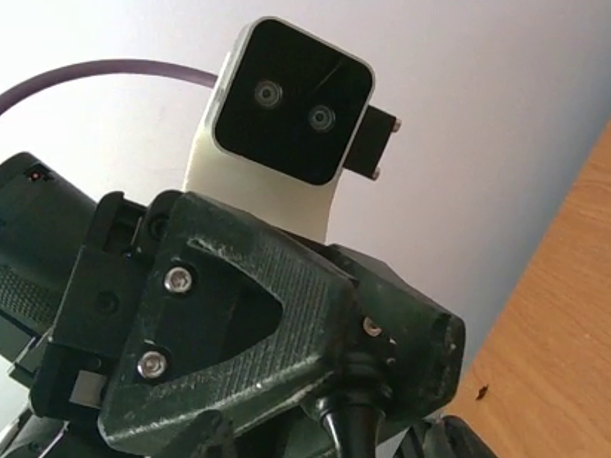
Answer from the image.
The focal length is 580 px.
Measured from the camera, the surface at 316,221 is nineteen centimetres away.
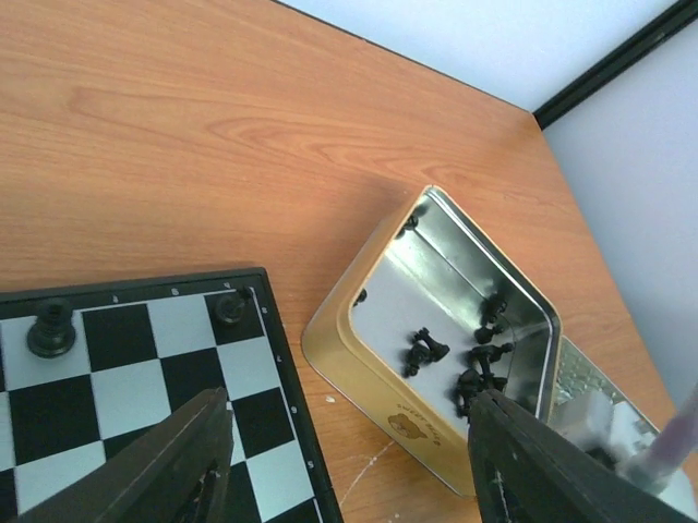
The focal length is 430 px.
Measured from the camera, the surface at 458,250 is forty centimetres away.
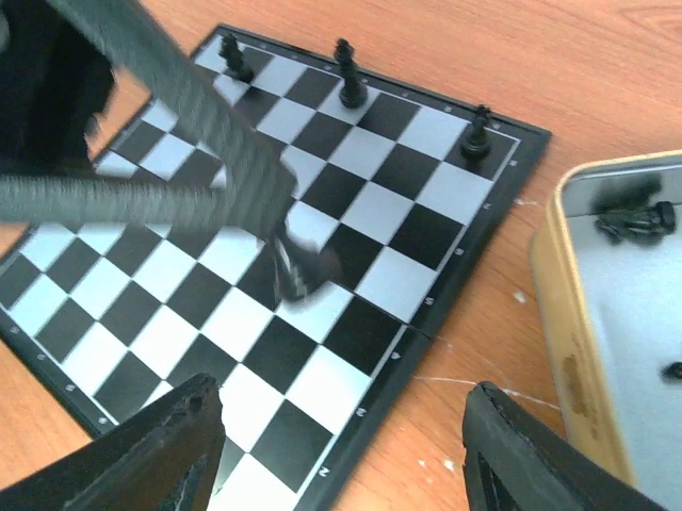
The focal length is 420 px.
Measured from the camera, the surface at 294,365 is twenty-two centimetres away.
